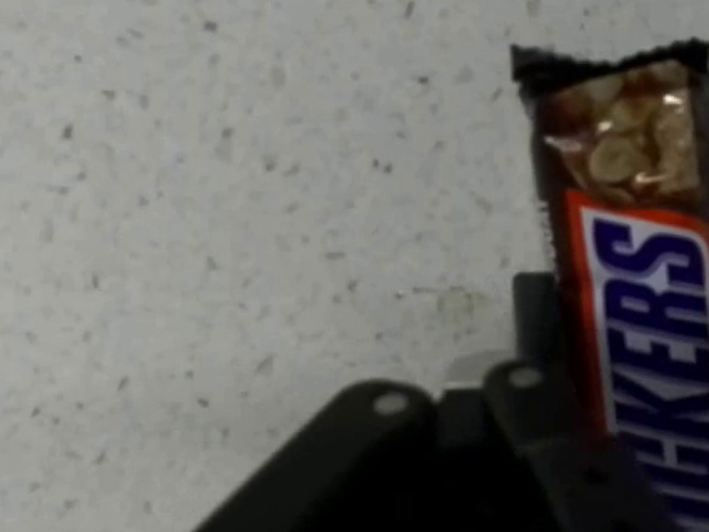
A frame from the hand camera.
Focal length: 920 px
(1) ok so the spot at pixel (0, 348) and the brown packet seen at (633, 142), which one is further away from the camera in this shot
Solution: spot at pixel (0, 348)
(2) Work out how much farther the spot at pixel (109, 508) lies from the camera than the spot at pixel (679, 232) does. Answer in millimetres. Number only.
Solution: 51
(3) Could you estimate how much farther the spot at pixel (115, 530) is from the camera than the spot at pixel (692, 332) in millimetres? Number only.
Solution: 49
